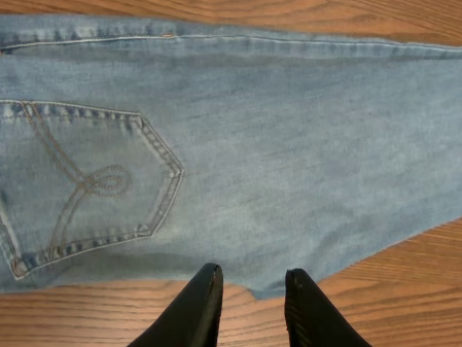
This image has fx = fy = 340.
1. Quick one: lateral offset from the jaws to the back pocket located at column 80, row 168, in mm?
153 millimeters left.
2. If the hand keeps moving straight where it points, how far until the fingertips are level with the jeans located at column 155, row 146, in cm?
About 21.0 centimeters, forward only.
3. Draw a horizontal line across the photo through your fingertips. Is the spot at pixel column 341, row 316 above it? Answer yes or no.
No.
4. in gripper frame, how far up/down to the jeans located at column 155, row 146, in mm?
The gripper should go 49 millimeters down.
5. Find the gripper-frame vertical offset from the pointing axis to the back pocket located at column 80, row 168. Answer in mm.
Go 61 millimeters down.
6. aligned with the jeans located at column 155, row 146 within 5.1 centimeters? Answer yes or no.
no
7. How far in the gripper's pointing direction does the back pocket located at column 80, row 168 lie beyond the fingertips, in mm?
About 188 millimeters along the axis.
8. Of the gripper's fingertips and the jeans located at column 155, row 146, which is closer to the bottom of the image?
The gripper's fingertips are closer to the bottom edge than the jeans located at column 155, row 146.
